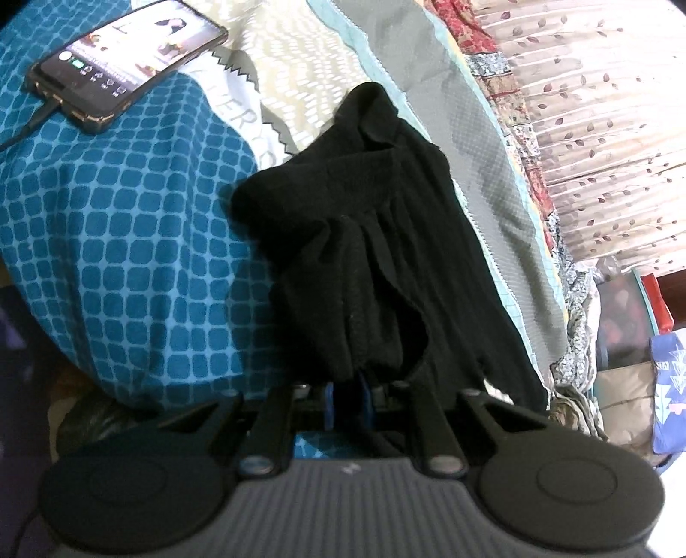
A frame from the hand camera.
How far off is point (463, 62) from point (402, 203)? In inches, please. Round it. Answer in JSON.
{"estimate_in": 22}
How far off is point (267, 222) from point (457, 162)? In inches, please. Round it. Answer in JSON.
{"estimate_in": 21}
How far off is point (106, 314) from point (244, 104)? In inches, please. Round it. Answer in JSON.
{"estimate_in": 6}
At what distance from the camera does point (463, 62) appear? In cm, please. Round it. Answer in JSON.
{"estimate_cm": 57}
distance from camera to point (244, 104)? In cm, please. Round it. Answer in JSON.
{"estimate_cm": 18}
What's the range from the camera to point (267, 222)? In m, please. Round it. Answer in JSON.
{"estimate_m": 0.16}
